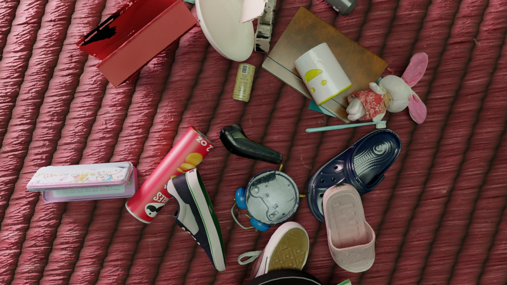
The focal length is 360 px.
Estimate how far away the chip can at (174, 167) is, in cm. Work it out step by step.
Opposite edges: (203, 134), (134, 216)
True size across the line of sight: about 23.3 cm
Size in pixels = sqrt((203 - 134)^2 + (216 - 134)^2) = 107 px
Depth = focal length * true size / size in pixels = 360 * 23.3 / 107 = 78.4 cm
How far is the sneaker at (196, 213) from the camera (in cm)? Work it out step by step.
Opposite edges: (181, 174), (218, 270)
True size across the line of sight: about 21.9 cm
Size in pixels = sqrt((218 - 181)^2 + (270 - 174)^2) = 103 px
Depth = focal length * true size / size in pixels = 360 * 21.9 / 103 = 76.5 cm
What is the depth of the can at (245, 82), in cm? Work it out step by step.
Opposite edges: (247, 63), (240, 100)
True size across the line of sight: about 8.4 cm
Size in pixels = sqrt((247 - 240)^2 + (100 - 63)^2) = 38 px
Depth = focal length * true size / size in pixels = 360 * 8.4 / 38 = 79.6 cm
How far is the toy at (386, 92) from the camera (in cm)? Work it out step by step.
Opposite edges: (346, 109), (426, 108)
True size across the line of sight: about 16.9 cm
Size in pixels = sqrt((426 - 346)^2 + (109 - 108)^2) = 80 px
Depth = focal length * true size / size in pixels = 360 * 16.9 / 80 = 76.0 cm
